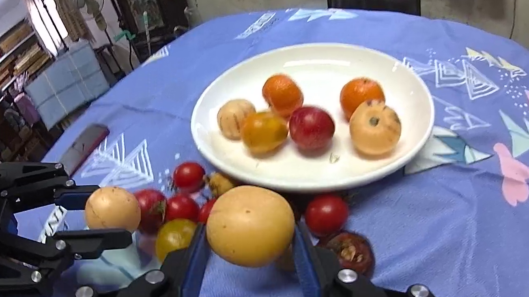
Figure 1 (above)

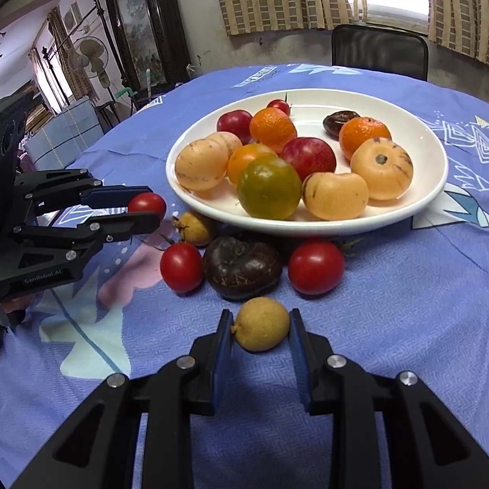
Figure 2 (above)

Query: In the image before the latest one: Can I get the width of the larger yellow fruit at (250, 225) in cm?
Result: I'd say 4.0 cm.
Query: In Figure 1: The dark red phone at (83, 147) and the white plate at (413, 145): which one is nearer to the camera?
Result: The white plate, by the look of it.
